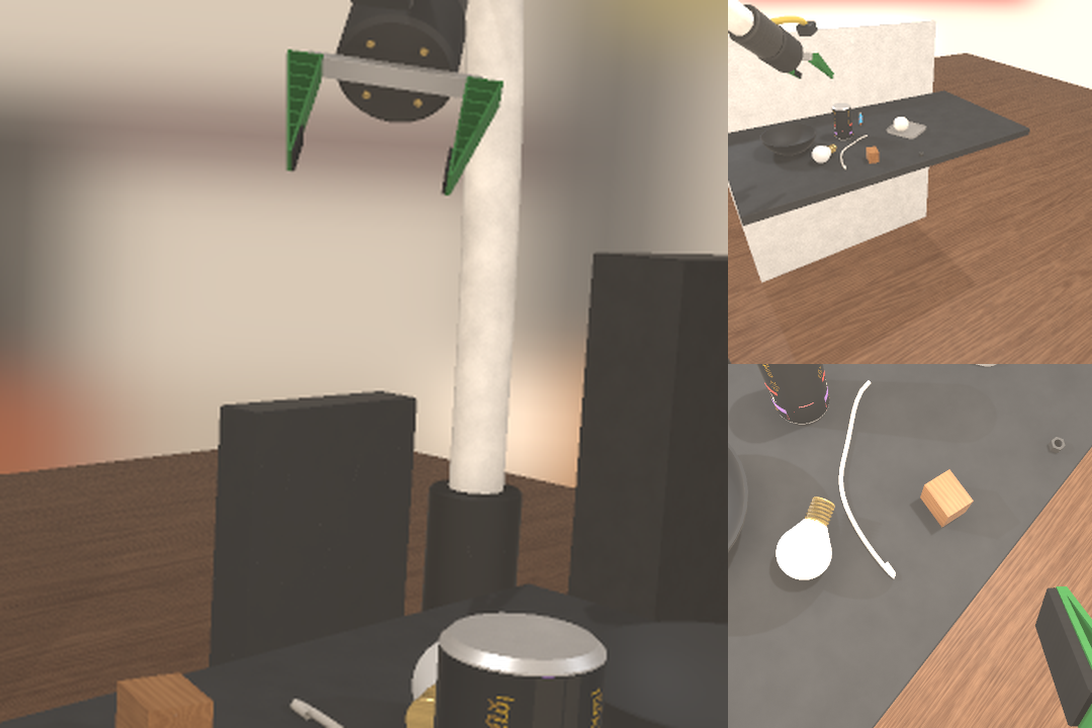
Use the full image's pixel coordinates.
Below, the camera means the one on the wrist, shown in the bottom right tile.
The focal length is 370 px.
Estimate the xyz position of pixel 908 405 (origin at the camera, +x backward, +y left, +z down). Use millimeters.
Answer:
(-461, 2, -176)

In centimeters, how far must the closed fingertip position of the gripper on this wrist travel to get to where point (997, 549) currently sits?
34.7

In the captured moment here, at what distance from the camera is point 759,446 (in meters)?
0.429

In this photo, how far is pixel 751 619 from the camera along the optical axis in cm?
38.2

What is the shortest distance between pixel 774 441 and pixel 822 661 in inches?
10.22

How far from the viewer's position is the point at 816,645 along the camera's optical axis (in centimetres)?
38.2

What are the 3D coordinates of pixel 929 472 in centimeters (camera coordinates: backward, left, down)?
(-44.1, -2.4, -8.8)

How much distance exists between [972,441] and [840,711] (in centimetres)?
34.2

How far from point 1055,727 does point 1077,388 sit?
1.182 metres

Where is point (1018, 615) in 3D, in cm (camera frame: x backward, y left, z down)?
(-136.0, -40.0, 25.5)

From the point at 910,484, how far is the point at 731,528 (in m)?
0.203

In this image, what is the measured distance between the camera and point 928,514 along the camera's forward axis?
16.85 inches

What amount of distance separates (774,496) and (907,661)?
236 mm

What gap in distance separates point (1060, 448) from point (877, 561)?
267 mm

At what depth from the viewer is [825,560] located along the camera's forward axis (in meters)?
0.365

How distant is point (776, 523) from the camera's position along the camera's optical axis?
409 millimetres

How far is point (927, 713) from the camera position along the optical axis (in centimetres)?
124.9

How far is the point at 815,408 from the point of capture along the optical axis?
0.420 metres

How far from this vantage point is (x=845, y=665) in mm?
379
